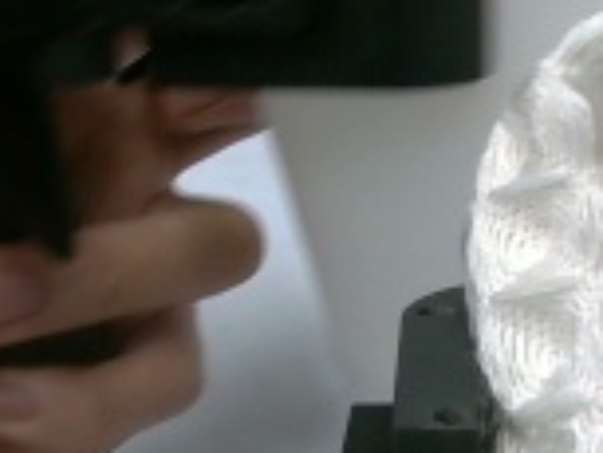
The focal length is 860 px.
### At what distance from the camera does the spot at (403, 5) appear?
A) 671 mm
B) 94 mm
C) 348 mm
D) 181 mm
B

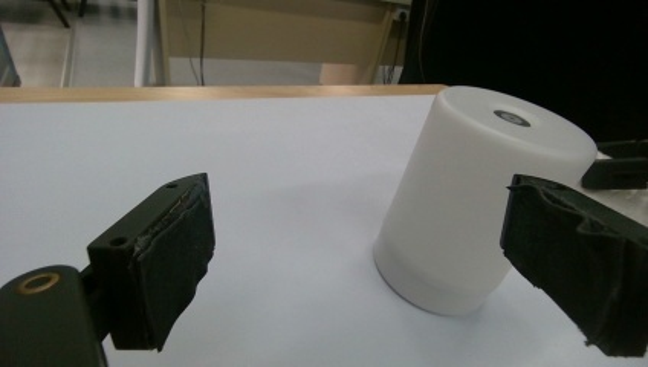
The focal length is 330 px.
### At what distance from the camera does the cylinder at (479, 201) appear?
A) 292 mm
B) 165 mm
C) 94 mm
B

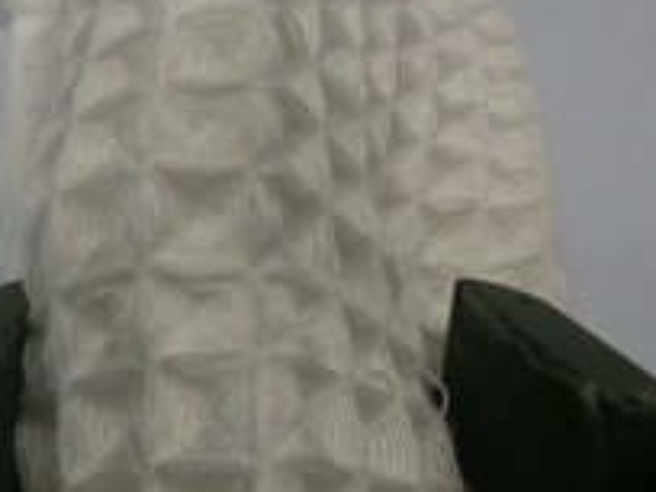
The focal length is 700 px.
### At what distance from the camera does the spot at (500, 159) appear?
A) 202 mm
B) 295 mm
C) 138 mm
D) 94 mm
C

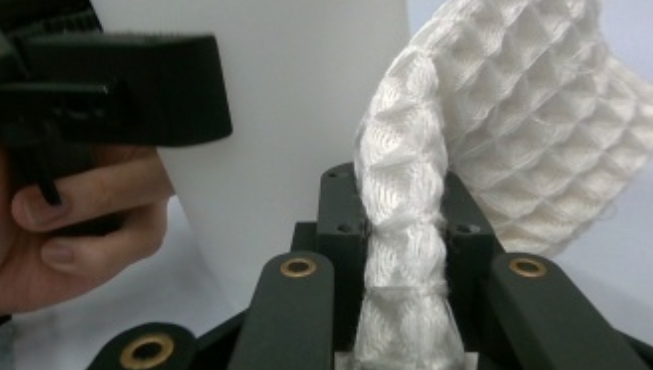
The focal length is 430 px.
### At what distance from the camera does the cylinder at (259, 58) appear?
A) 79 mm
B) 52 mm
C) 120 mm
C

